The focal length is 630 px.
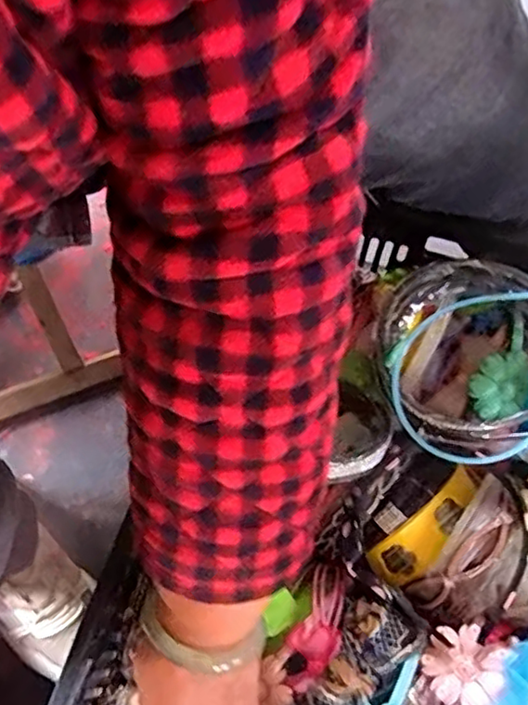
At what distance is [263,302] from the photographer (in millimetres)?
237

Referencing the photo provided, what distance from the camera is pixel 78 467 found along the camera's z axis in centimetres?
65.1

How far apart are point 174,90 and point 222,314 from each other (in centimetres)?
7.9

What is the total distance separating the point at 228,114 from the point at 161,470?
162mm

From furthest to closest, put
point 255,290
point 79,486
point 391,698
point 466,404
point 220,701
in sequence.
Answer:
point 79,486 > point 466,404 > point 391,698 > point 220,701 > point 255,290

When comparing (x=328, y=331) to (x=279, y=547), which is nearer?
(x=328, y=331)

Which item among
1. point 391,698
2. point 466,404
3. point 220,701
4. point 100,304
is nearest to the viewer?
point 220,701

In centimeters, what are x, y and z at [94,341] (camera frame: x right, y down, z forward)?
(-20.5, -1.2, 75.0)

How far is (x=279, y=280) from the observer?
0.236 m

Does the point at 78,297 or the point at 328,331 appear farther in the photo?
the point at 78,297

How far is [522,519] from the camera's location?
445 mm

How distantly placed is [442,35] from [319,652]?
0.381 metres

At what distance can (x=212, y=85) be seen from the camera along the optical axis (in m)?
0.190

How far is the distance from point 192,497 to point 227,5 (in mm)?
196

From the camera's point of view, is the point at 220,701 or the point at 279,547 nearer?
the point at 279,547

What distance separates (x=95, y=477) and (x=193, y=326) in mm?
450

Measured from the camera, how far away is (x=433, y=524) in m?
0.467

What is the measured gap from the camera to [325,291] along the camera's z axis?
0.245 m

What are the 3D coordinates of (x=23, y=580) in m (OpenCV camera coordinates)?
(-0.216, 0.205, 0.533)

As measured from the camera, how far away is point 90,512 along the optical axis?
631mm

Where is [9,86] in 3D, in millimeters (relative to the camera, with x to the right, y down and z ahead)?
(-66, -68, 169)

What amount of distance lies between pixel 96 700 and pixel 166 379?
312 mm

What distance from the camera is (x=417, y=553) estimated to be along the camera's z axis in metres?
0.461
